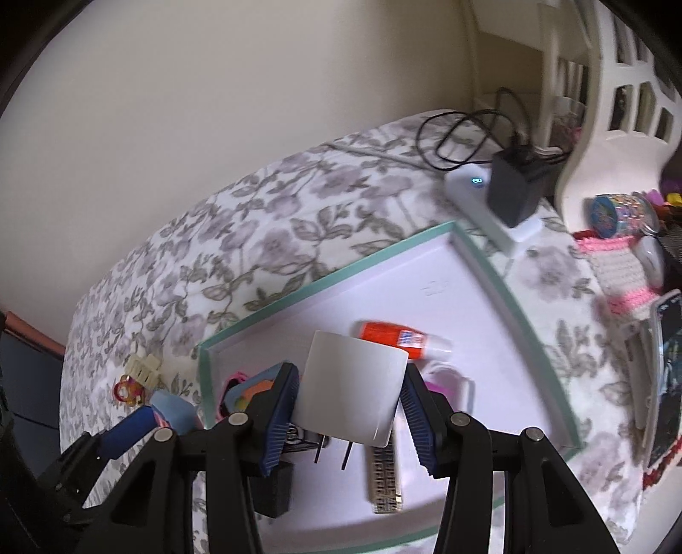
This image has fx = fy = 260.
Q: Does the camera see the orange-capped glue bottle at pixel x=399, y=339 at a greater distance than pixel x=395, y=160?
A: no
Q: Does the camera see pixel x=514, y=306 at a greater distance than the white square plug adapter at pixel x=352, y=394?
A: yes
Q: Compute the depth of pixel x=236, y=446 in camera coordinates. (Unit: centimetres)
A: 7
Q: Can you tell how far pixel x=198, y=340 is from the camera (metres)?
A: 0.29
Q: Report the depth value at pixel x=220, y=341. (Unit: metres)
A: 0.26
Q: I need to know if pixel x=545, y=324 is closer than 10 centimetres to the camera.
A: no
